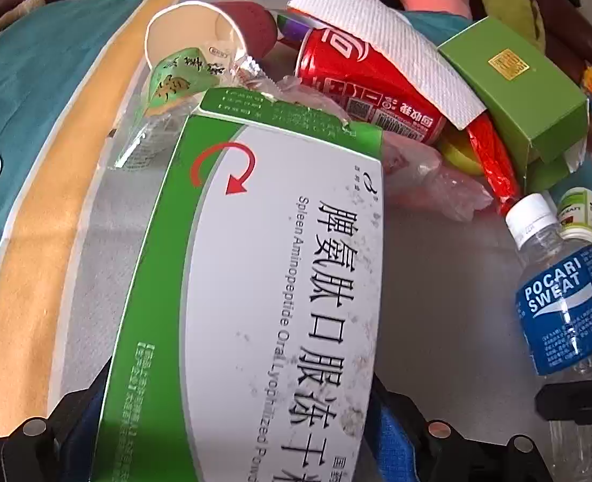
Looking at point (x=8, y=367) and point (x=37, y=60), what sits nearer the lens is point (x=8, y=367).
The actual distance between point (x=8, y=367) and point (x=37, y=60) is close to 29 centimetres.
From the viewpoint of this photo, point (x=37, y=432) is 5 centimetres away.
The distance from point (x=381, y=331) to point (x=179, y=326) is 8 centimetres.
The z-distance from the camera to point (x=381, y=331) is 12 centimetres.
